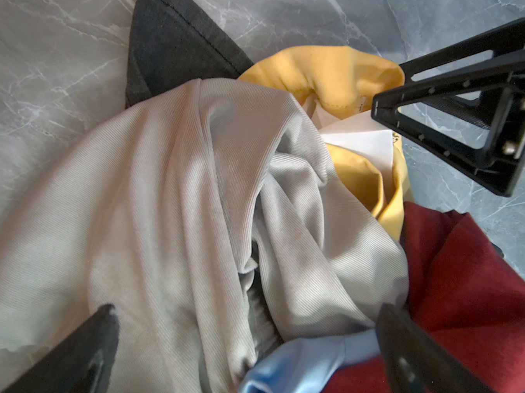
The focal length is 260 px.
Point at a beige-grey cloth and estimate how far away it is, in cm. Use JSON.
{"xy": [207, 172], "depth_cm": 13.9}
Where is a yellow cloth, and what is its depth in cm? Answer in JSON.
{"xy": [344, 75], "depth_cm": 17.9}
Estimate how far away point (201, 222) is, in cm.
13.6
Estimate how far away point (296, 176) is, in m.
0.15
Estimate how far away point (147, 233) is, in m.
0.14
